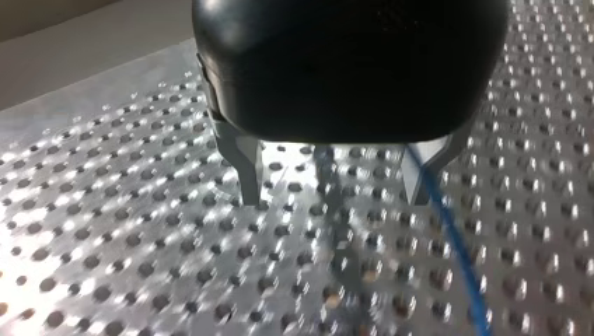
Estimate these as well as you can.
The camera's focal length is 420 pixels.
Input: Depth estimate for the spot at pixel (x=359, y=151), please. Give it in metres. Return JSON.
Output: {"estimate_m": 0.234}
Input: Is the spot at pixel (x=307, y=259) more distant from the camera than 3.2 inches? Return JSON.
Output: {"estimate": true}
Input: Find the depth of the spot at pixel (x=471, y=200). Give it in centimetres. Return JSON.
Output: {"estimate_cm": 20.3}
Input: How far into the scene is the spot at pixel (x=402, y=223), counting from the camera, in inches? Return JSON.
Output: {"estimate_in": 7.8}
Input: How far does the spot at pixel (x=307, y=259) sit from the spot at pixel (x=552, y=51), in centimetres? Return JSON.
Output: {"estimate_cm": 22.4}
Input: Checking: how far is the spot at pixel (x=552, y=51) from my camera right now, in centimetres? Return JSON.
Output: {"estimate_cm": 28.2}
